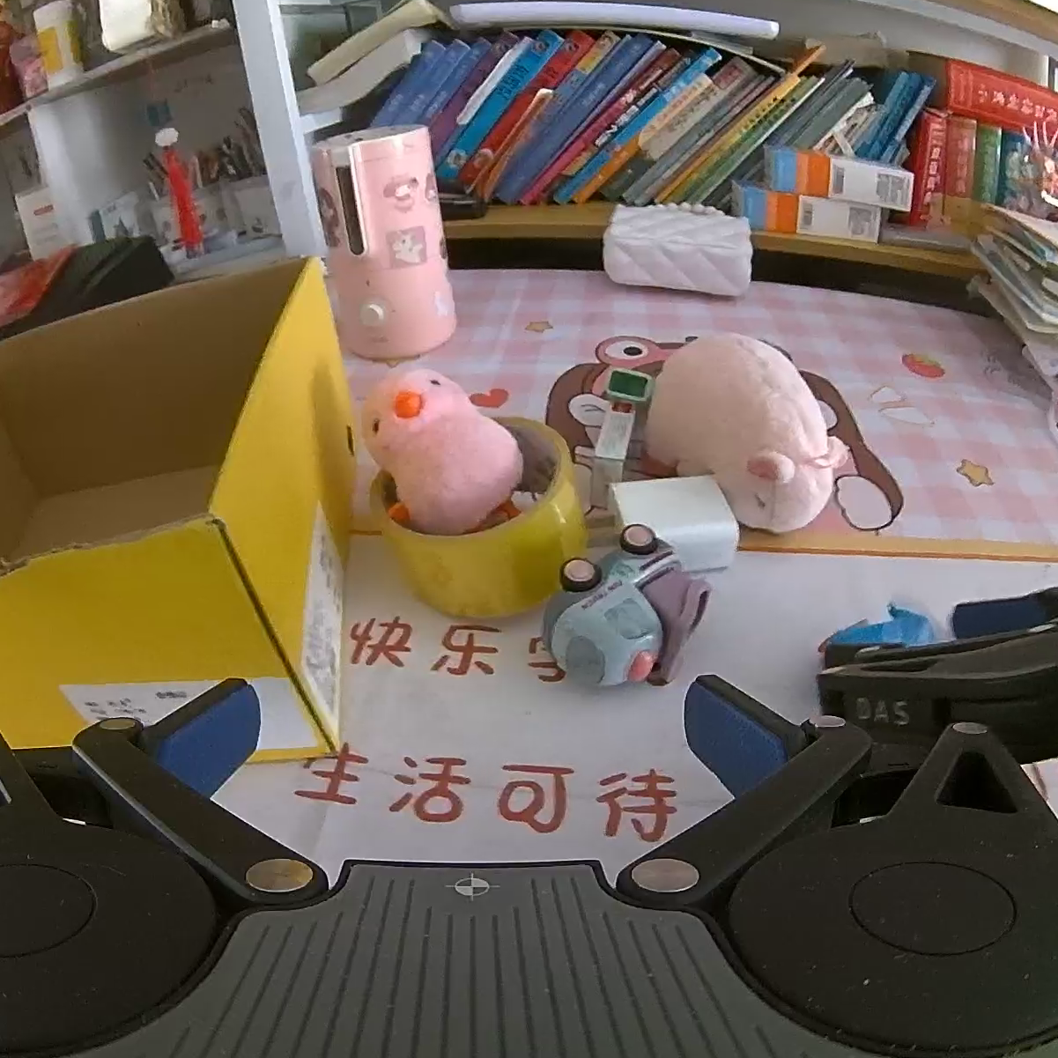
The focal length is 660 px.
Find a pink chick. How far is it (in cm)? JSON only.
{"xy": [455, 462], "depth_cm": 25.2}
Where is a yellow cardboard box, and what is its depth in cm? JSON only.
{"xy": [112, 514], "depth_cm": 35.6}
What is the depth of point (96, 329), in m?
0.323
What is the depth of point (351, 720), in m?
0.241
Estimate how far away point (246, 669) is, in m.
0.190
